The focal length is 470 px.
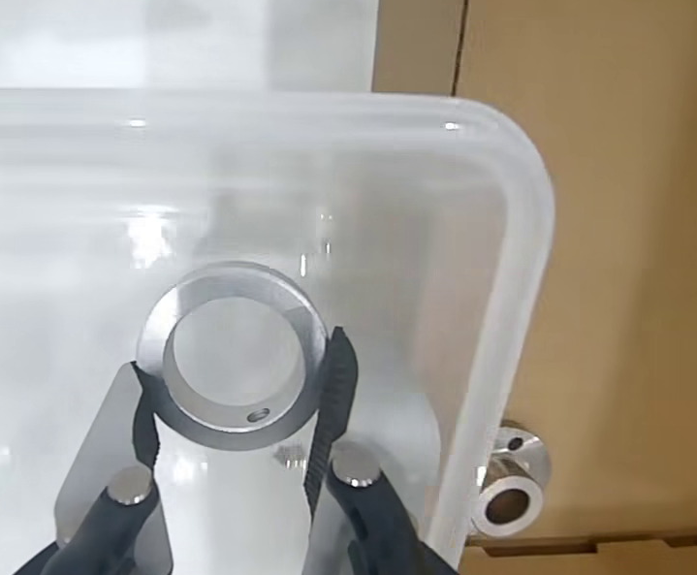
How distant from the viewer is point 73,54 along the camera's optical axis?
5.39 inches

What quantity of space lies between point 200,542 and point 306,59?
0.202 meters

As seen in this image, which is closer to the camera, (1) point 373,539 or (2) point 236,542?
(1) point 373,539

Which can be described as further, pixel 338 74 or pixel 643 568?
pixel 643 568

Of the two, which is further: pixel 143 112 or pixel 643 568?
pixel 643 568

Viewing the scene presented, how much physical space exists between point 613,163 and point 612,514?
0.170 meters

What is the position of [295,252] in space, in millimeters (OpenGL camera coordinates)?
(-19, 11, -167)

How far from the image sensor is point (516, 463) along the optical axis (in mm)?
206

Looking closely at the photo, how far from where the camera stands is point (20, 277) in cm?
14.9

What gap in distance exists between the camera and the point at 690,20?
0.178 meters

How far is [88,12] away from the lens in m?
0.135

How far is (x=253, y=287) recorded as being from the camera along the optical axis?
113 millimetres

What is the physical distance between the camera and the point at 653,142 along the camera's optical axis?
188 millimetres

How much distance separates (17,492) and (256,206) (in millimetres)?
159

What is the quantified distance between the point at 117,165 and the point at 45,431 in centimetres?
11.1

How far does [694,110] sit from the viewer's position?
0.187m

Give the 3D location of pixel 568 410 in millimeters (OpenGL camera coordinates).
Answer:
(96, -55, -217)

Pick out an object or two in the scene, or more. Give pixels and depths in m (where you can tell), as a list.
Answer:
- clear plastic bin (504,241)
- small metal collar (512,494): 0.208 m
- silver metal ring (232,362)
